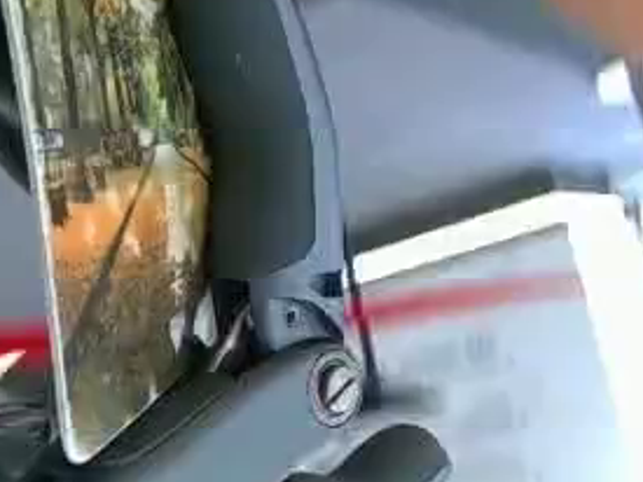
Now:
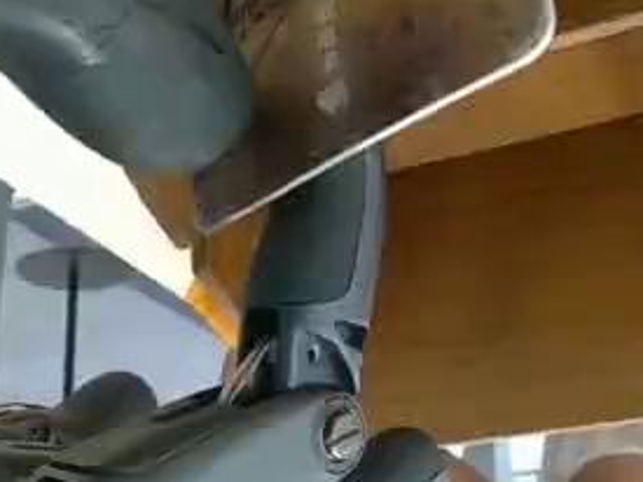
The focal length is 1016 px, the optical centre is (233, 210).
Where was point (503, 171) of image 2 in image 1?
out of view
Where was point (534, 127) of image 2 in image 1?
out of view
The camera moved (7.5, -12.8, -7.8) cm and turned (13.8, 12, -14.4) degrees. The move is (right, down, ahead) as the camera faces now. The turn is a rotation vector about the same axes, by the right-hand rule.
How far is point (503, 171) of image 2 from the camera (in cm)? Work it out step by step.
Same point in image 1: out of view, so can't triangulate
Depth by eye ≈ 21.6 cm
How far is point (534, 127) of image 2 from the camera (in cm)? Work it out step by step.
Same point in image 1: out of view, so can't triangulate
Depth by eye ≈ 21.4 cm
